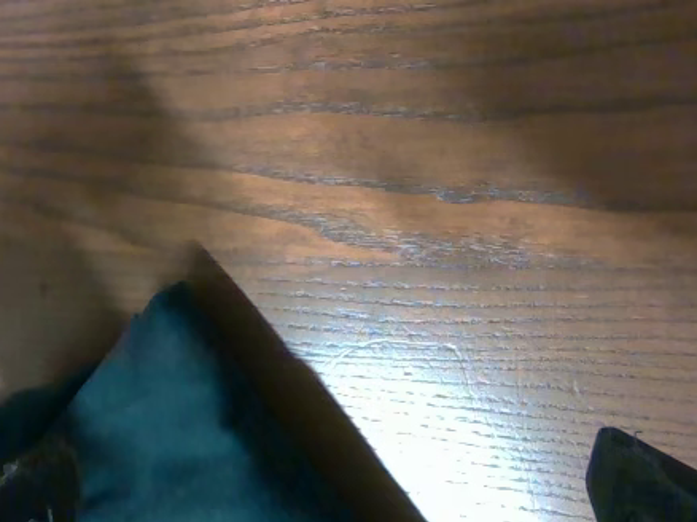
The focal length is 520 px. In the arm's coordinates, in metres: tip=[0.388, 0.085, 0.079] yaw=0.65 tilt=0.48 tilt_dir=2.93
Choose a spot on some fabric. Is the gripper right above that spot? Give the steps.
Fabric: at (209, 500)
Going straight down, the gripper lands at: (413, 366)
Gap right in the image ≈ -0.070 m
Gap up in the image ≈ -0.050 m
Image right, in the arm's axes = (cos(yaw), sin(yaw)) = (cos(0.65), sin(0.65)) = (0.796, 0.605)
Image up, in the arm's axes = (-sin(yaw), cos(yaw)) = (-0.605, 0.796)
Move = gap right × image right + gap up × image up = -0.070 × (0.796, 0.605) + (-0.050) × (-0.605, 0.796) = (-0.025, -0.082) m
New position = tip + move = (0.388, 0.085) + (-0.025, -0.082) = (0.363, 0.003) m
Length of the move = √((-0.025)² + (-0.082)²) = 0.086 m
Lined up (within 0.02 m)? 0.086 ≥ 0.02, so no
